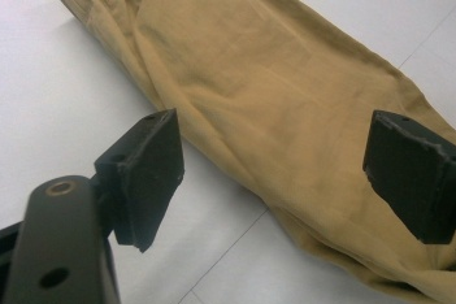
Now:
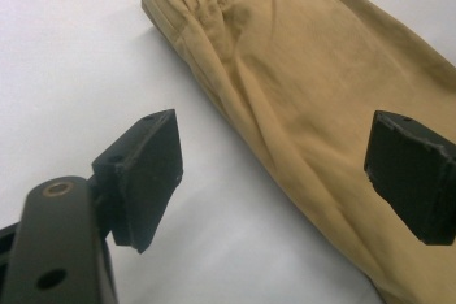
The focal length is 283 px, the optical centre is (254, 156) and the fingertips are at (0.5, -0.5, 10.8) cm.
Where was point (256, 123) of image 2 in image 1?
[150, 79]
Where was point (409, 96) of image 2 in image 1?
[305, 58]
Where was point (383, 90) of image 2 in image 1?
[277, 52]
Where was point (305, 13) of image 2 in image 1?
out of view
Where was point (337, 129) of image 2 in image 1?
[221, 79]
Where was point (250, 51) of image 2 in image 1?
[144, 21]
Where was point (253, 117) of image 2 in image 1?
[148, 74]
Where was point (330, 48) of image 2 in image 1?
[219, 17]
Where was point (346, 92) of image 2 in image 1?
[234, 52]
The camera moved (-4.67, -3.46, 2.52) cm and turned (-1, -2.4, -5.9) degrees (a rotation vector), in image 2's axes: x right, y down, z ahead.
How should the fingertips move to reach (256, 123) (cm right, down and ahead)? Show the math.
In image 1: (150, 79)
Lens distortion: small
Without the rotation = (150, 79) rotated by (1, 2.4, 5.9) degrees = (171, 65)
Disparity in x = 171 - 256 = -85 px
Pixels from centre = 171 - 254 = -83 px
Depth = (focal length × move right - pixels from centre × move ahead) / disparity = (283 × (-4.67) - (-83) × 2.52) / (-85) = (-1321.61 - (-209.16)) / (-85) = -1112.45 / (-85) = 13.1 cm
Right of the camera = (x - centre x) × depth / focal length = (256 - 254) × 13.1 / 283 = 0.1 cm
Down from the camera = (y - centre y) × depth / focal length = (123 - 156) × 13.1 / 283 = -1.5 cm
Offset = (right, down, depth) - fingertips = (0.1, -1.5, 13.1) - (0.5, -0.5, 10.8) = (-0.4, -1.0, 2.3) cm
Is that point where the fingertips would close? no
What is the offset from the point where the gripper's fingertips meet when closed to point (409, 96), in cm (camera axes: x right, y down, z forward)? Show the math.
In image 1: (305, 58)
Lens distortion: small
Without the rotation = (305, 58) rotated by (1, 2.4, 5.9) degrees = (328, 58)
Disparity in x = 328 - 409 = -81 px
Pixels from centre = 328 - 254 = 74 px
Depth = (focal length × move right - pixels from centre × move ahead) / disparity = (283 × (-4.67) - 74 × 2.52) / (-81) = (-1321.61 - 186.48) / (-81) = -1508.09 / (-81) = 18.6 cm
Right of the camera = (x - centre x) × depth / focal length = (409 - 254) × 18.6 / 283 = 10.2 cm
Down from the camera = (y - centre y) × depth / focal length = (96 - 156) × 18.6 / 283 = -3.9 cm
Offset = (right, down, depth) - fingertips = (10.2, -3.9, 18.6) - (0.5, -0.5, 10.8) = (9.7, -3.4, 7.8) cm
Is that point where the fingertips would close? no
